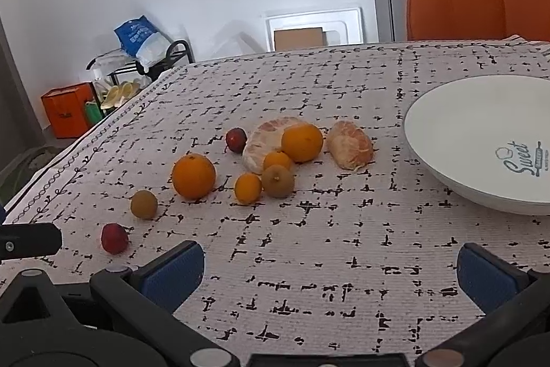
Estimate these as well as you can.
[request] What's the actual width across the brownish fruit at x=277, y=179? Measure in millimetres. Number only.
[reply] 27
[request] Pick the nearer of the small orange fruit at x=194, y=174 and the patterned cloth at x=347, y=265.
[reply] patterned cloth
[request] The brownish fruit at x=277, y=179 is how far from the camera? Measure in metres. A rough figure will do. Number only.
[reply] 0.32
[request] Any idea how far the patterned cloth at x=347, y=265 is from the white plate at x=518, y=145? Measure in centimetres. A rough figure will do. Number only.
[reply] 20
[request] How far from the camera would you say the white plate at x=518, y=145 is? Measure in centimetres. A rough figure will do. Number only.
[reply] 33
